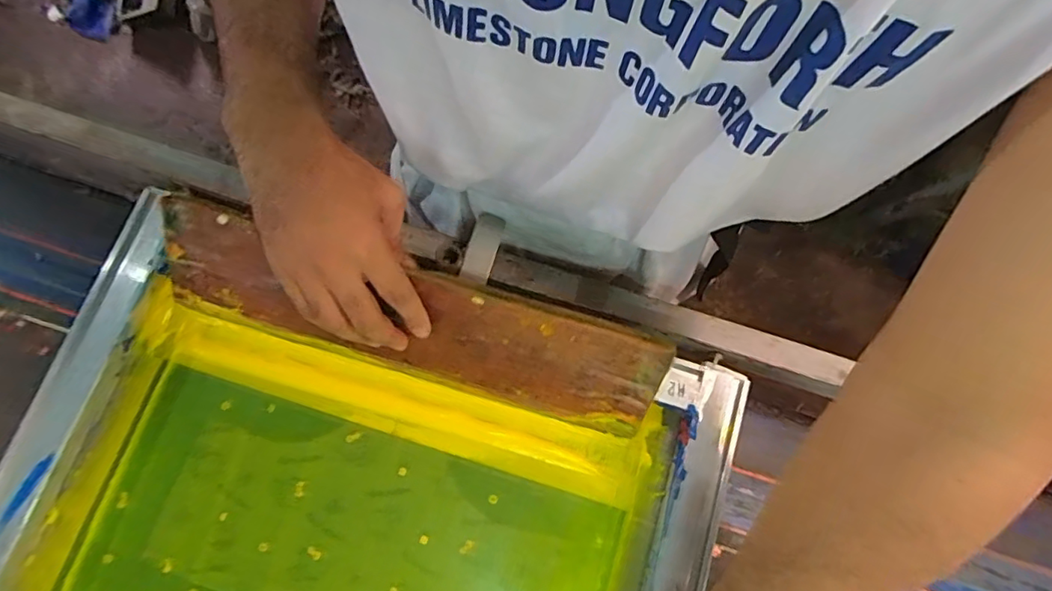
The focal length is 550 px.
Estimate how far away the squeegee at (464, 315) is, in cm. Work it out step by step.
Edge pixels: (166, 244), (657, 391)
Actual size ≈ 39.6 cm
Apparent size = sqrt((657 - 166)^2 + (391 - 244)^2) = 513 px
Distance from the camera = focal length * actual size / apparent size = 550 * 39.6 / 513 = 42.5 cm
